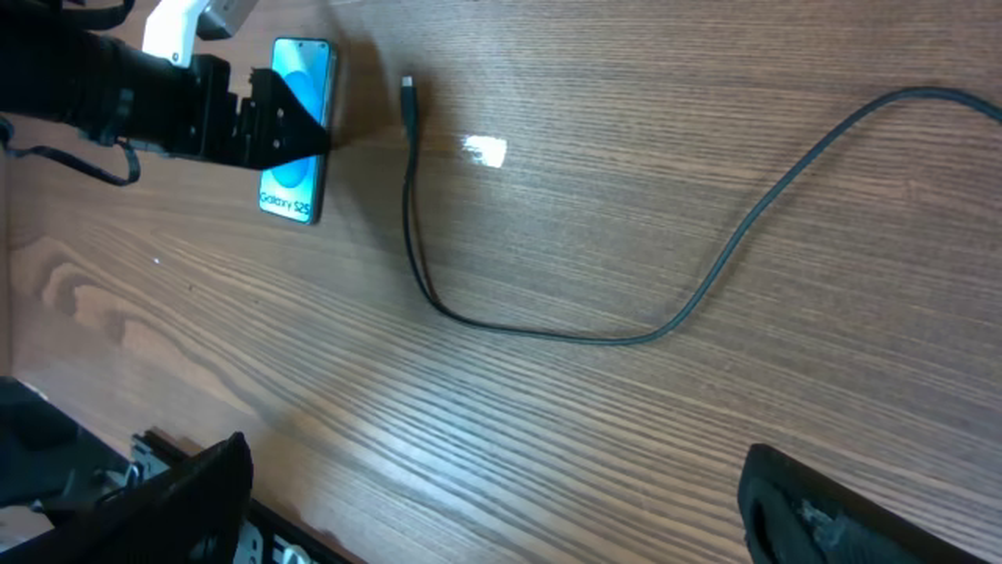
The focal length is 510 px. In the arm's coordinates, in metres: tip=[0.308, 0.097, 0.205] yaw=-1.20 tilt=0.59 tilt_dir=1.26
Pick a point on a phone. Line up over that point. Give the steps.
Phone: pixel (304, 57)
Where the gripper would land: (673, 320)
Error right in the image ~ -0.284 m
Error up in the image ~ 0.190 m
Image right, in the arm's axes = (cos(yaw), sin(yaw)) = (cos(-1.20), sin(-1.20)) = (0.362, -0.932)
Image up, in the arm's axes = (-sin(yaw), cos(yaw)) = (0.932, 0.362)
Move = error right * image right + error up * image up = -0.284 * (0.362, -0.932) + 0.190 * (0.932, 0.362) = (0.074, 0.333) m
Goal = tip + move = (0.308, 0.097) + (0.074, 0.333) = (0.382, 0.430) m
Length of the move = sqrt(0.074**2 + 0.333**2) = 0.341 m
Lined up already (within 0.02 m)? 0.341 >= 0.02, so no
